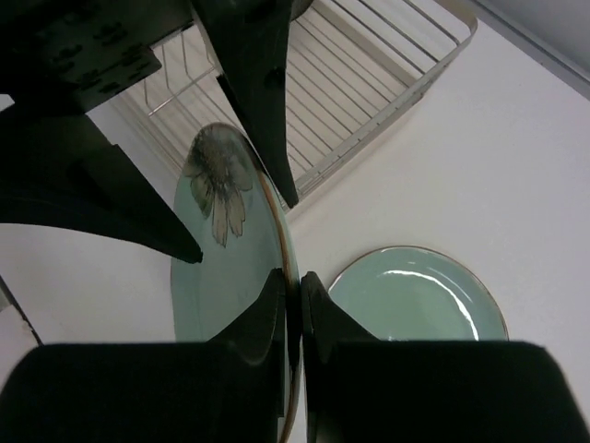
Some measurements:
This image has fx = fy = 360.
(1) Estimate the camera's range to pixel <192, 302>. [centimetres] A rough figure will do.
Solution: 23
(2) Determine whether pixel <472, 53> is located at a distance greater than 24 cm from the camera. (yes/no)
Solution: Yes.
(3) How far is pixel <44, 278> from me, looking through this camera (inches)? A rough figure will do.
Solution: 16
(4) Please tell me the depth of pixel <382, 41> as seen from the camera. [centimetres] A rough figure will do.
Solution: 48
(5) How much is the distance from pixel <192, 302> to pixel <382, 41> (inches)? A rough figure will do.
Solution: 17
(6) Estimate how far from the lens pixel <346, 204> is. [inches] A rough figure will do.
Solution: 17
